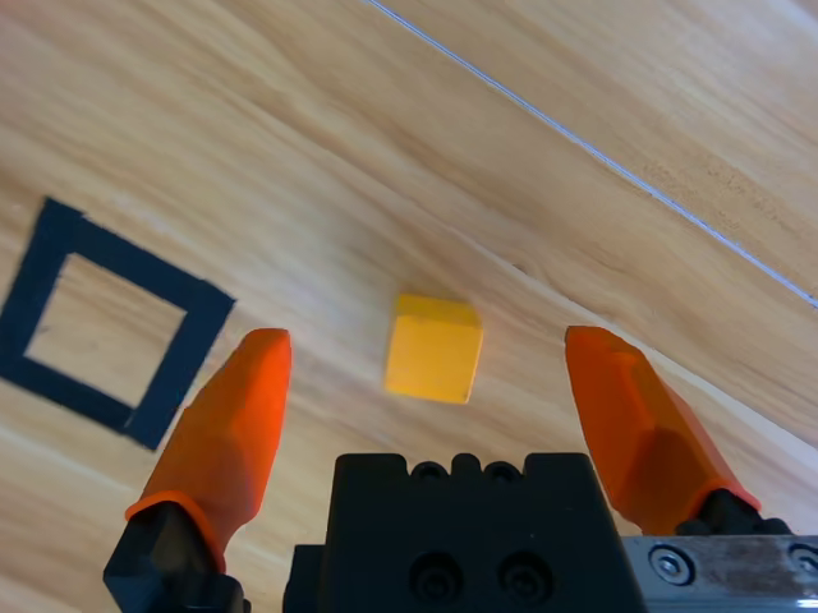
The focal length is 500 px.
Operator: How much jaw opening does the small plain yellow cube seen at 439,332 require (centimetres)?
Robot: 3.9 cm
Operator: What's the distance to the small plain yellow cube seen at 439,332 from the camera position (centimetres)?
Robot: 22.1 cm
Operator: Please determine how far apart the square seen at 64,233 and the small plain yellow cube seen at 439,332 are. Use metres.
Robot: 0.190 m
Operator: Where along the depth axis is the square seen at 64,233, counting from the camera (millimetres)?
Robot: 244 mm
